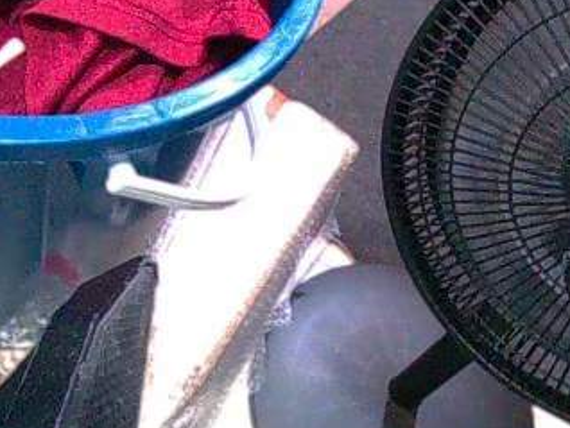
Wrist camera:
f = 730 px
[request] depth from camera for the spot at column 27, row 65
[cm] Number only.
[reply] 37.8
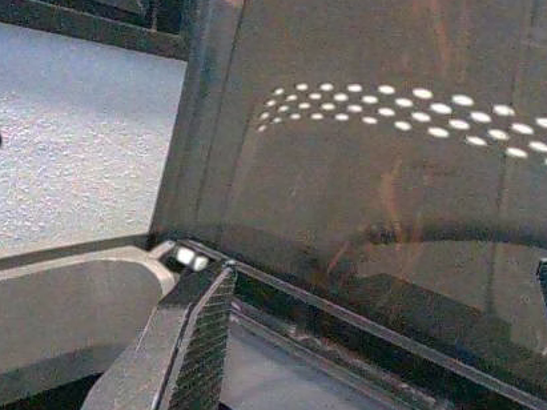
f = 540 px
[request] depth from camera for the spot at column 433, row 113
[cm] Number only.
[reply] 29.5
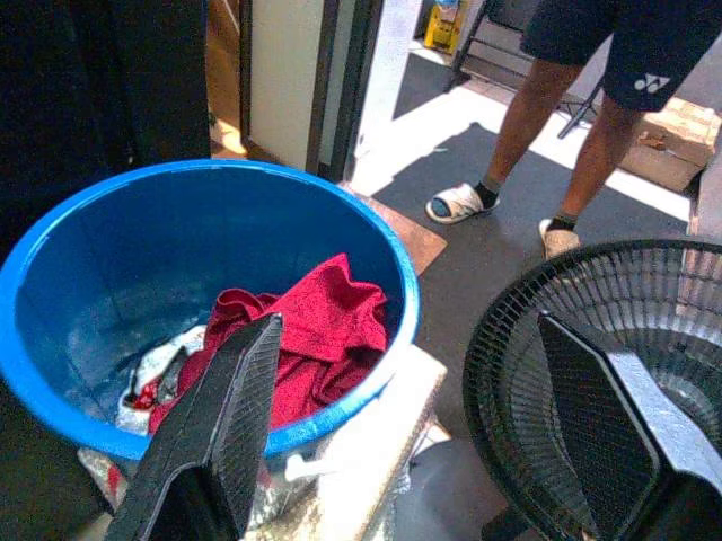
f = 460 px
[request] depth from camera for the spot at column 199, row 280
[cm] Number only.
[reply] 56.5
